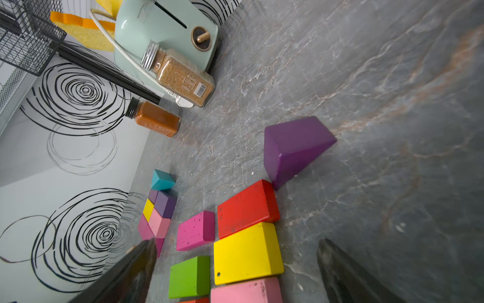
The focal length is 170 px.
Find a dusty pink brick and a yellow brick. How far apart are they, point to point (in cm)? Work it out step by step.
Dusty pink brick: at (197, 228), depth ≈ 18.3 cm
Yellow brick: at (247, 257), depth ≈ 12.4 cm
Offset in the image plane ≈ 5.1 cm
Depth offset = 18.3 - 12.4 = 5.9 cm
Straight-line distance = sqrt(offset in the image plane^2 + depth offset^2) = sqrt(5.1^2 + 5.9^2) = 7.8 cm
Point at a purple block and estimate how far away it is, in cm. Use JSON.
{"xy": [165, 202], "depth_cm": 27.9}
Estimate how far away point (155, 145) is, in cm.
52.7
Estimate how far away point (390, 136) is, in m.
0.09
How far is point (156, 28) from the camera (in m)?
0.27
